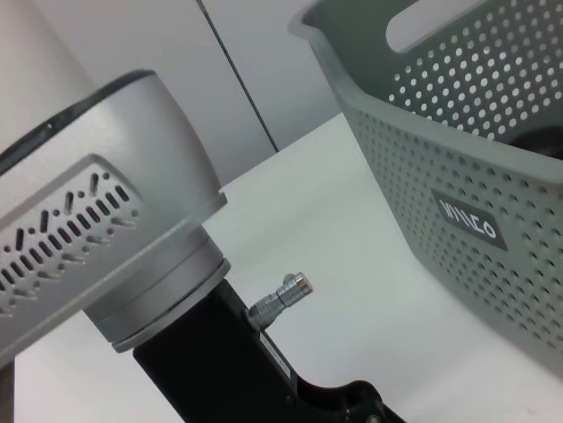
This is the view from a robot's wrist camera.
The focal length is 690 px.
[request] How far is the spot at (x=149, y=233) located from the spot at (x=203, y=340)? Give it in inches. Just the number.
[reply] 2.0
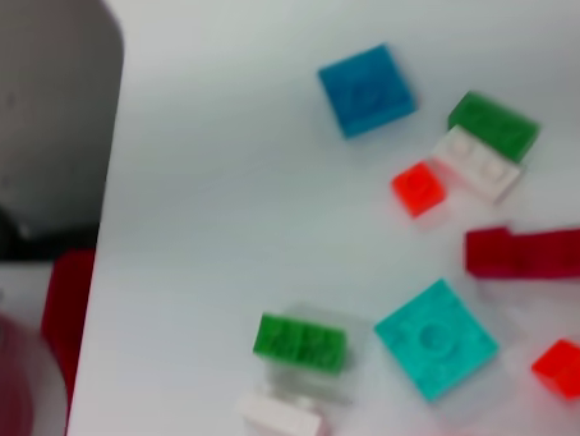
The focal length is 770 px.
[request] How far is the spot at (x=318, y=280) located from the spot at (x=67, y=402)? Give it in inches. Just the number.
[reply] 20.2
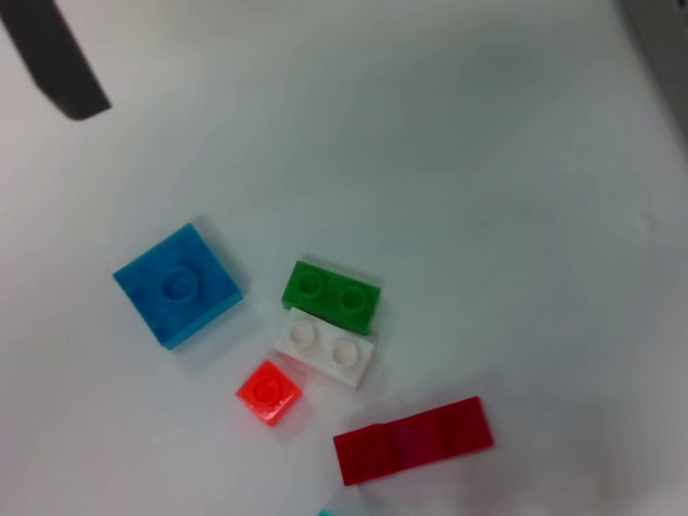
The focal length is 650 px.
[request] How far is the spot at (x=142, y=67) located from the spot at (x=141, y=234)? Give it in inches. Just the number.
[reply] 2.8
